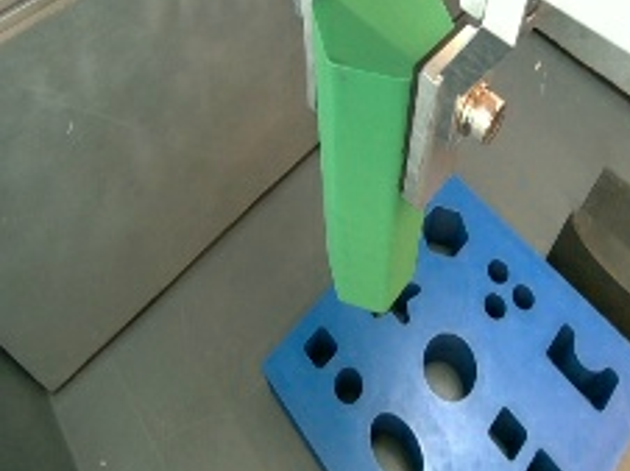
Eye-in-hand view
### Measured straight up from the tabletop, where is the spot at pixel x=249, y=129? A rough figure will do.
It's 5 centimetres up.

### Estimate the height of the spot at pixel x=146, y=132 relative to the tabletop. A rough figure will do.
It's 10 centimetres up.

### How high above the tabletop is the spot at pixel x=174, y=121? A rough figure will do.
It's 10 centimetres up.

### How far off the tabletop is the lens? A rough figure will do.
It's 39 centimetres up.

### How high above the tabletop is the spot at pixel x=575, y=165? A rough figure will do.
It's 0 centimetres up.

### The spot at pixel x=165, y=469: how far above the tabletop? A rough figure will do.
Its height is 0 centimetres.

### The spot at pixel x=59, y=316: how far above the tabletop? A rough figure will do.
Its height is 5 centimetres.

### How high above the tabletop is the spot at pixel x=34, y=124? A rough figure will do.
Its height is 15 centimetres.

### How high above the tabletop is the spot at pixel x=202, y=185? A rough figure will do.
It's 5 centimetres up.

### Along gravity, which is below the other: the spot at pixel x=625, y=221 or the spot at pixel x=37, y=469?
It's the spot at pixel x=625, y=221.

